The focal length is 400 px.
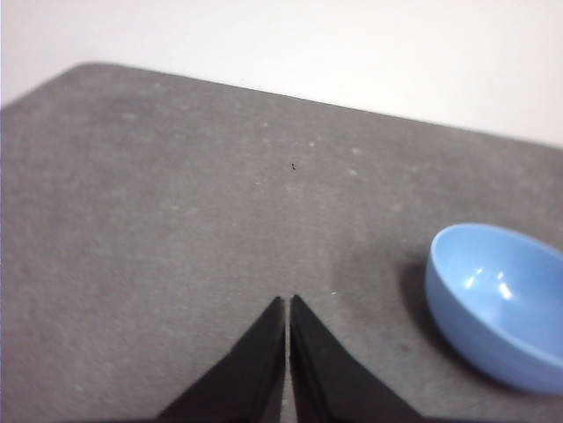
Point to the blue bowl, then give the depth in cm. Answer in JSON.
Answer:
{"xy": [502, 305], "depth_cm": 31.9}

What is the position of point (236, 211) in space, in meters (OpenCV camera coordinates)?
(-0.048, 0.000, 0.370)

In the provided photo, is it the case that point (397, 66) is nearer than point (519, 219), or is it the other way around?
point (519, 219)

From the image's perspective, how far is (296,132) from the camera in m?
0.566

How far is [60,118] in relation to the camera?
17.80 inches

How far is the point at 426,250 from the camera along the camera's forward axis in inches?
15.07

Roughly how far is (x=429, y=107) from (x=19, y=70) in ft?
2.268

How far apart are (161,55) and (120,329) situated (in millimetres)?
532

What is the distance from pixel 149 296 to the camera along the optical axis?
26.6 cm

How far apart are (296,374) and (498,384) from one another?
0.227 m

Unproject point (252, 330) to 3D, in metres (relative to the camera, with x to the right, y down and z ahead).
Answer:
(-0.009, 0.029, 0.098)

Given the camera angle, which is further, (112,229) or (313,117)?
(313,117)

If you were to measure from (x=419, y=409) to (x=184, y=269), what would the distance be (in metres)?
0.180

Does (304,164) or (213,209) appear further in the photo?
(304,164)

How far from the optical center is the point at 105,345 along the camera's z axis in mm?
230

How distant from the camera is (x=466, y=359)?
278 mm

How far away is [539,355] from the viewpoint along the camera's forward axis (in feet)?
0.709

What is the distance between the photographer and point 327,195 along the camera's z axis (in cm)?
43.2
